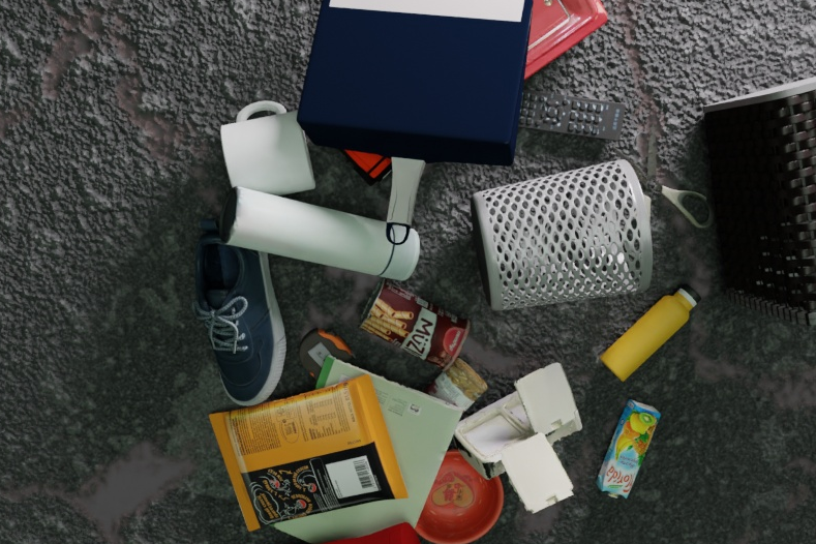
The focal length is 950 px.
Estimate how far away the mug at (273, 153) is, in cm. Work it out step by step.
Edge pixels: (222, 149), (308, 149)
Real size across the view: about 10.0 cm
Size in the image = 308 - 222 = 86 px
Distance = focal length * real size / size in the image = 950 * 10.0 / 86 = 110.5 cm
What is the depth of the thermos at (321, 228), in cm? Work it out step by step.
Edge pixels: (224, 214), (419, 257)
Real size across the view: about 23.2 cm
Size in the image = sqrt((419 - 224)^2 + (257 - 214)^2) = 200 px
Distance = focal length * real size / size in the image = 950 * 23.2 / 200 = 110.2 cm
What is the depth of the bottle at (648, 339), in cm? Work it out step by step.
Edge pixels: (609, 370), (693, 291)
Real size across the view: about 14.7 cm
Size in the image = sqrt((693 - 609)^2 + (370 - 291)^2) = 115 px
Distance = focal length * real size / size in the image = 950 * 14.7 / 115 = 121.4 cm
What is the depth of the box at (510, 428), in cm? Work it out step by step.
Edge pixels: (468, 458), (571, 390)
Real size across the view: about 14.6 cm
Size in the image = sqrt((571 - 468)^2 + (458 - 390)^2) = 123 px
Distance = focal length * real size / size in the image = 950 * 14.6 / 123 = 112.8 cm
